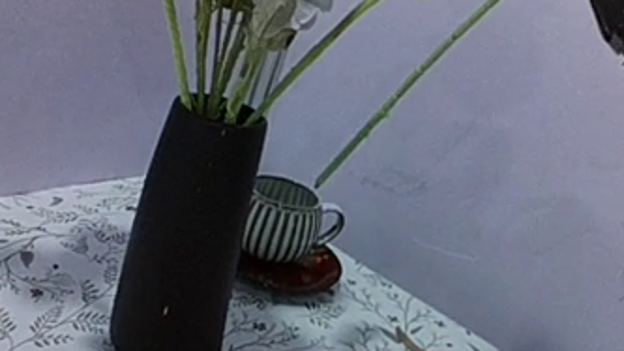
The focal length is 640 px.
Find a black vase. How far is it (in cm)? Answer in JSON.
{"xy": [192, 216], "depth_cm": 43.6}
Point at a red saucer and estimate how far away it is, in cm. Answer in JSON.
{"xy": [312, 276], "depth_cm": 69.8}
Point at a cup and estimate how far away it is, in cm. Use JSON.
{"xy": [291, 222], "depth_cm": 66.5}
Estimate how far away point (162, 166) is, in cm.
42.6
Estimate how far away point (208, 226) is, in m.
0.443
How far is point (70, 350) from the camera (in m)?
0.469
